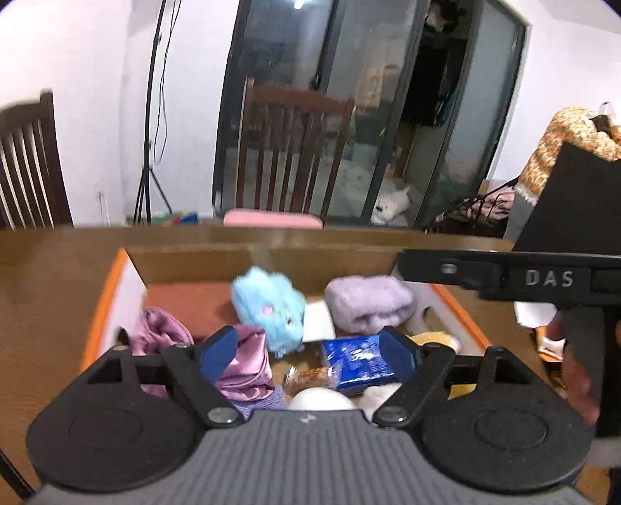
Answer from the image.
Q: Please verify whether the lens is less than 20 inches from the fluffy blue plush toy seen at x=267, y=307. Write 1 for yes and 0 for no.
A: 1
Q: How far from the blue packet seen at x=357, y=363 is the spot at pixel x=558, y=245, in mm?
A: ~489 millimeters
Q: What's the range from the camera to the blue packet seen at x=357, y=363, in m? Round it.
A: ~0.25 meters
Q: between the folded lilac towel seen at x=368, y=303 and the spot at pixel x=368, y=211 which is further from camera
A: The spot at pixel x=368, y=211
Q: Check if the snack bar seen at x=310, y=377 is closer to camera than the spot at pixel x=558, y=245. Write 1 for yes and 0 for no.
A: 1
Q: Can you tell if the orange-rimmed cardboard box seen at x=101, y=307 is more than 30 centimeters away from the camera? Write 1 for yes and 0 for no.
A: 0
